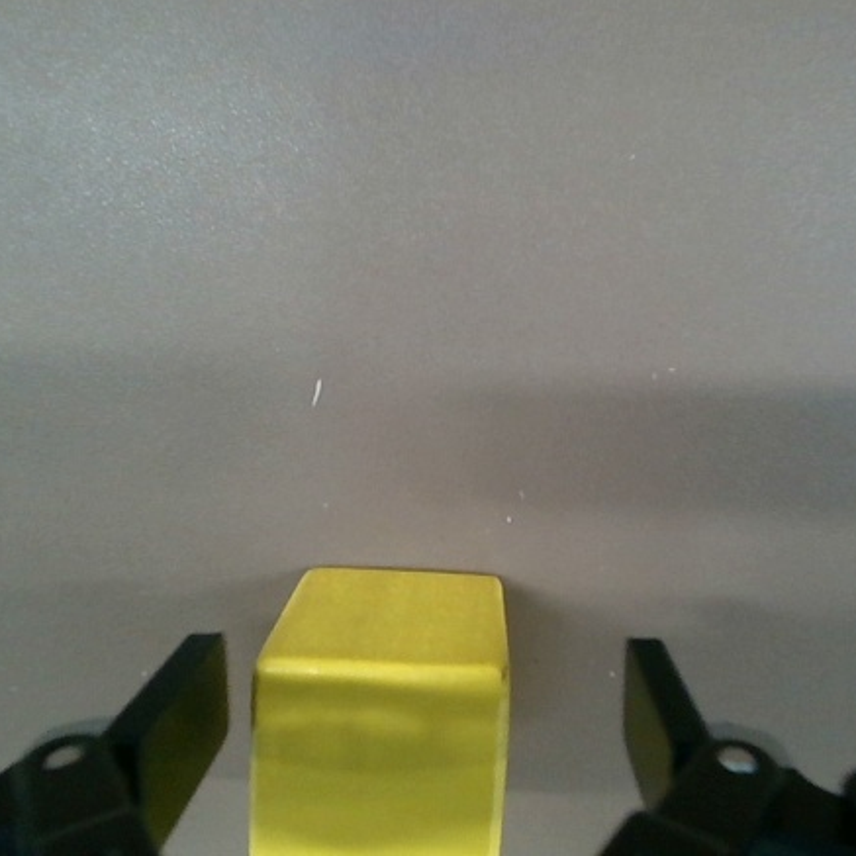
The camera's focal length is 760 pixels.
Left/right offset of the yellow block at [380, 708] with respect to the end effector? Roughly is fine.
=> I'd say 1 cm to the left.
